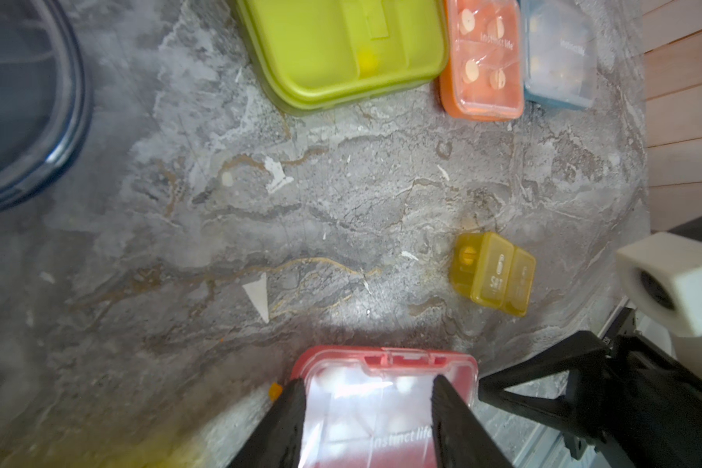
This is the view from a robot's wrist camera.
How big is the sideways gap from the hand to the small olive pillbox at column 492, row 273, and which way in mm? No need to be exact.
74 millimeters right or so.
tcp to the small olive pillbox at column 492, row 273 along the approach axis, how far
Use mm. No need to be exact.
Approx. 68 millimeters.
